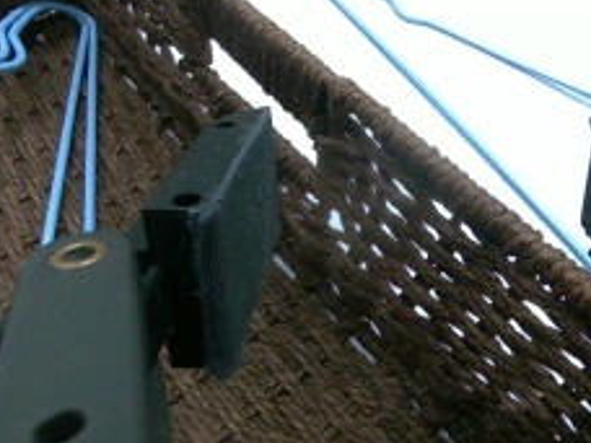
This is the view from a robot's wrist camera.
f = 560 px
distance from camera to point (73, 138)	310 millimeters
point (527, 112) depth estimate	337 millimeters
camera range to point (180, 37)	249 millimeters
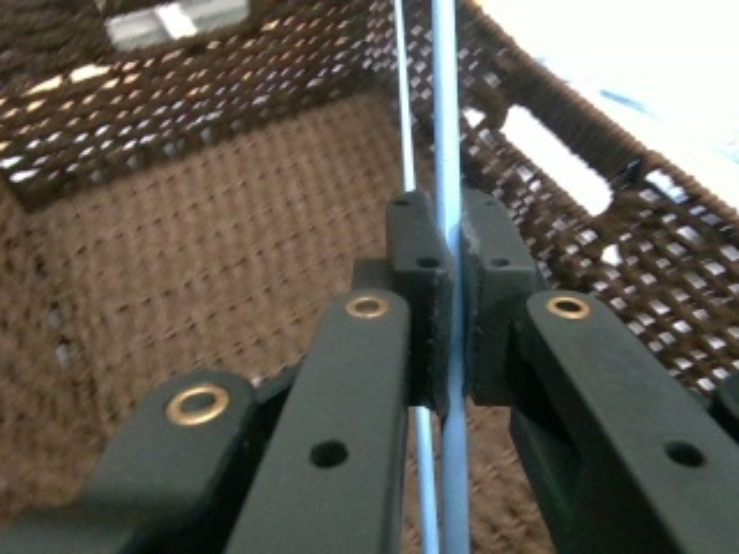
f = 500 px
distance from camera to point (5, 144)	290 millimeters
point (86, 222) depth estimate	307 millimeters
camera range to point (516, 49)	251 millimeters
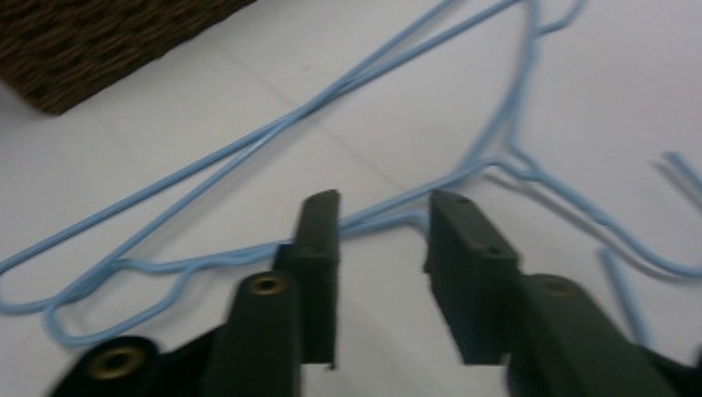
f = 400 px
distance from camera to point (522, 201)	189 millimeters
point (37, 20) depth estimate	221 millimeters
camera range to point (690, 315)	154 millimeters
